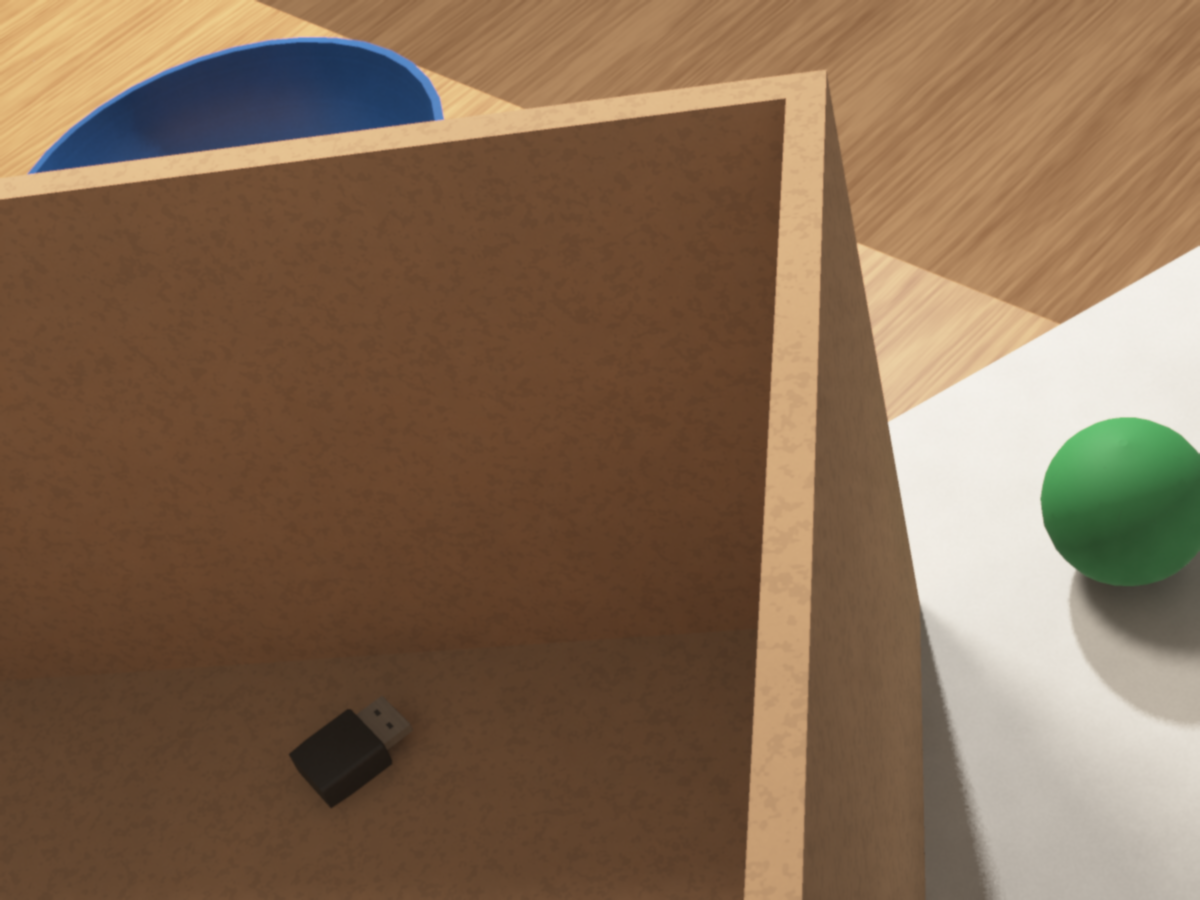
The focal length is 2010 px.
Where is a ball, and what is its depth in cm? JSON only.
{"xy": [1124, 501], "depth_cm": 48.8}
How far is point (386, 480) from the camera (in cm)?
50.3
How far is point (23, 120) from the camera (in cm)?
81.0
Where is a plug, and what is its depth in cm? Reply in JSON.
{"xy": [350, 750], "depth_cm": 52.1}
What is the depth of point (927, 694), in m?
0.508
